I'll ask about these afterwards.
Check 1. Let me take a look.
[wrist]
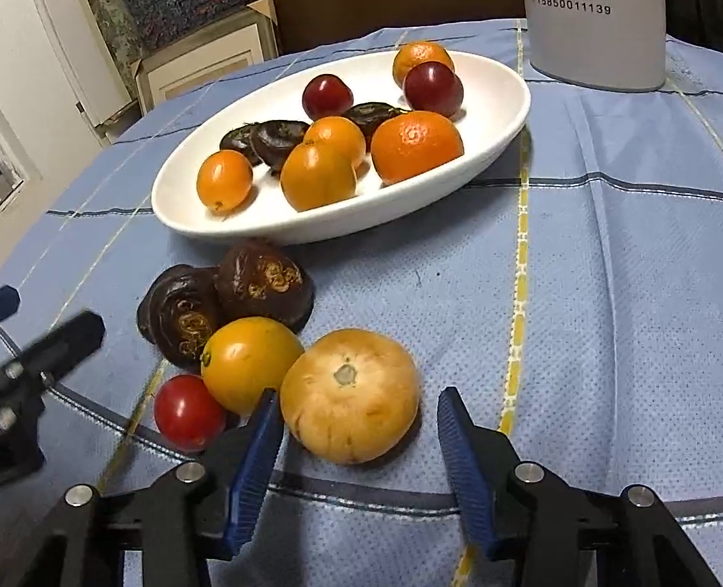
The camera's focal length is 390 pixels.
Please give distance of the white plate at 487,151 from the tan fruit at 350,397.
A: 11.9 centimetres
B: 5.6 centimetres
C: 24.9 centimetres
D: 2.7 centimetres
A
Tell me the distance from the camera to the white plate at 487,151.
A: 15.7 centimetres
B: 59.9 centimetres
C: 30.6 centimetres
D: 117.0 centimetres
A
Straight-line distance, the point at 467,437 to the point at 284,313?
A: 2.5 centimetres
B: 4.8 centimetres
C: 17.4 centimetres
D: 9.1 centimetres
D
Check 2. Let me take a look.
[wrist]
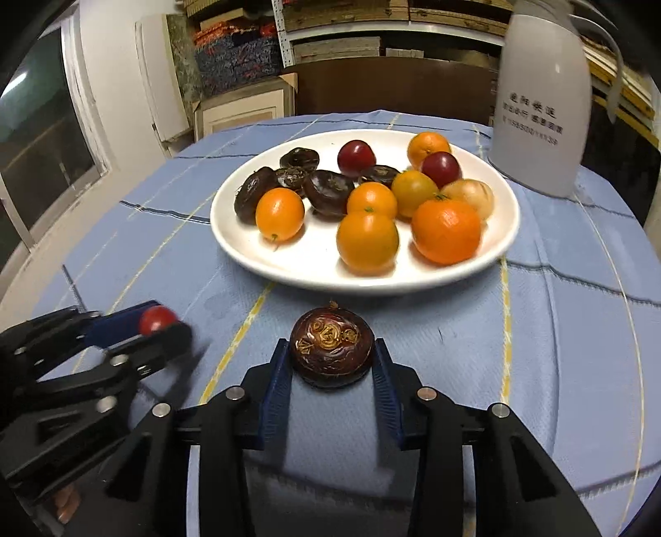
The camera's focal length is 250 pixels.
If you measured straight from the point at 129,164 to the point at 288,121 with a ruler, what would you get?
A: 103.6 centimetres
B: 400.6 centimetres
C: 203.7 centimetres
A
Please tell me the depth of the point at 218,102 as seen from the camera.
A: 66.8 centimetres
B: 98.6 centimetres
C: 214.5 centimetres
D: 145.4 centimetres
B
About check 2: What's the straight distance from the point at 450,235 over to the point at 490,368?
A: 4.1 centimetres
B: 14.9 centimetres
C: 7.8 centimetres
C
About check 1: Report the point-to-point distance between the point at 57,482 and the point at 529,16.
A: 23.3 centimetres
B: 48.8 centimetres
B
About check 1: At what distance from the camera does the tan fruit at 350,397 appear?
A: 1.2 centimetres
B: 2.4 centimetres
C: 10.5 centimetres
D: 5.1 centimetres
C
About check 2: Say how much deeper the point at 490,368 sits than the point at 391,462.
2.1 centimetres
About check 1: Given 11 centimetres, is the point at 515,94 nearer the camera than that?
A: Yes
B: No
B
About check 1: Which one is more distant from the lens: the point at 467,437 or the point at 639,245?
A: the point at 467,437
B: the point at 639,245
B
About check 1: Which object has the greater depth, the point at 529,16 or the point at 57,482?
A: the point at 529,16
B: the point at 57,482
A
